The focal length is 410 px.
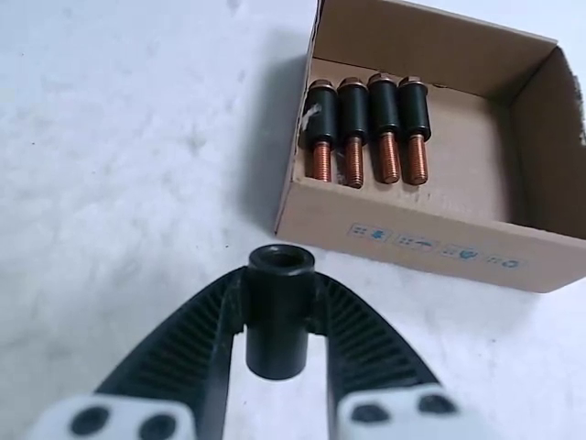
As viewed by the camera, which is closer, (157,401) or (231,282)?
(157,401)

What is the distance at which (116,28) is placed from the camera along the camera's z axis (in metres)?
0.271

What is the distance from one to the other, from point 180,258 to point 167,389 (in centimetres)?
12.0

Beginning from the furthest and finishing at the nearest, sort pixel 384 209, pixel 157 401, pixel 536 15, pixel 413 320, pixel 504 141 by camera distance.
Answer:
pixel 536 15, pixel 504 141, pixel 413 320, pixel 384 209, pixel 157 401

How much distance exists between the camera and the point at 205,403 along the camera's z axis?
8.1 centimetres

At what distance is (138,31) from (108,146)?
9.8 cm

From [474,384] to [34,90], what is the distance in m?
0.278

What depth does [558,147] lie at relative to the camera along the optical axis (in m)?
0.236

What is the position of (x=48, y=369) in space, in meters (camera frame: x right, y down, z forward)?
(-0.102, 0.059, 0.164)

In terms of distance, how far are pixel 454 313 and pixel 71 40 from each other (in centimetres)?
27.6

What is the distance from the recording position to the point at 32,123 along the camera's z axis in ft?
0.729

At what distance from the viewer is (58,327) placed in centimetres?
17.3

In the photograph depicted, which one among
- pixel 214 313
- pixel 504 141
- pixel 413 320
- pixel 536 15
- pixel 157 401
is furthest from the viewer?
pixel 536 15

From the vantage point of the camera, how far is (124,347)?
0.173 metres

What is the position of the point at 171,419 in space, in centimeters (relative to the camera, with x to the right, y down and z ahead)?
(-2.3, 3.5, 7.3)

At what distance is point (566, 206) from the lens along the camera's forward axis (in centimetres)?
22.2

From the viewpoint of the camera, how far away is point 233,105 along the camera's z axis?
0.253 metres

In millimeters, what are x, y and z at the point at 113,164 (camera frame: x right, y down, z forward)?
(-100, -29, 218)

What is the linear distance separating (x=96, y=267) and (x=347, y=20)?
0.197m

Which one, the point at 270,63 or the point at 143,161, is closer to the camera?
the point at 143,161

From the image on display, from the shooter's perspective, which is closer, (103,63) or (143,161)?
(143,161)

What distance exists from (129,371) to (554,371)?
199 millimetres

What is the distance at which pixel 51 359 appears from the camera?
167 mm
